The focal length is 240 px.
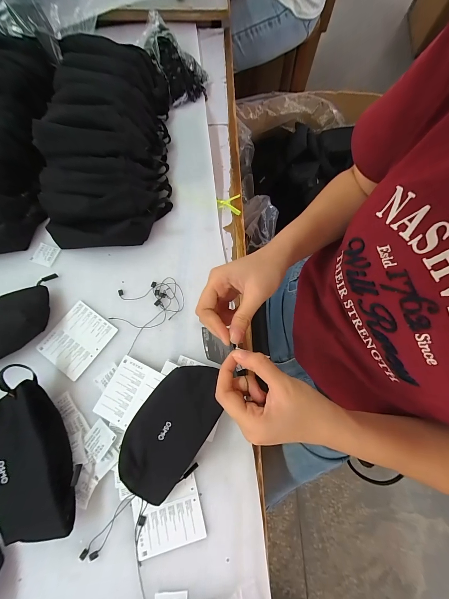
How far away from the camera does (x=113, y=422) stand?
1.135 feet

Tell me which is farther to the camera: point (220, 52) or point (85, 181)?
point (220, 52)

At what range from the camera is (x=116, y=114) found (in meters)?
0.397

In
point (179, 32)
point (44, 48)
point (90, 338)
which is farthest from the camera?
point (179, 32)

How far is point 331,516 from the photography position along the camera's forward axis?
0.943 meters

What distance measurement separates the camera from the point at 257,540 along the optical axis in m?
0.313

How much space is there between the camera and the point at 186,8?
56.1 centimetres

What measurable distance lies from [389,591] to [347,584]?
0.515ft

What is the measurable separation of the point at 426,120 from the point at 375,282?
139mm

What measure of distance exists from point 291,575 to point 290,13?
1.929 m

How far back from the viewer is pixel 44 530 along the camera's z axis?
0.290 meters

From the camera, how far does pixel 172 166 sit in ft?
1.547

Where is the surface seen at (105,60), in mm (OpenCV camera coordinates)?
(-220, -442, 438)

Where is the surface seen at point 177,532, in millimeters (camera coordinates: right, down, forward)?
(-63, 312, 317)

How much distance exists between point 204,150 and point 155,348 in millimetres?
415

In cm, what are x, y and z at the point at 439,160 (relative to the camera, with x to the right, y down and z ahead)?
(16.6, -10.7, 18.3)

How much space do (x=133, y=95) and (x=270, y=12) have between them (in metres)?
0.637

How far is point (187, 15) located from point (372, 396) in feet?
2.949

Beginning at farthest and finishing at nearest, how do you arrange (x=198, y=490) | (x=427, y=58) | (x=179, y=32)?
(x=179, y=32), (x=198, y=490), (x=427, y=58)

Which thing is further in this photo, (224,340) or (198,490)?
(198,490)

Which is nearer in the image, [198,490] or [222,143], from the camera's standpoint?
[198,490]

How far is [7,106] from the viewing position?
44.0 centimetres

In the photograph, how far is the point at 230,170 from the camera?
1.616ft
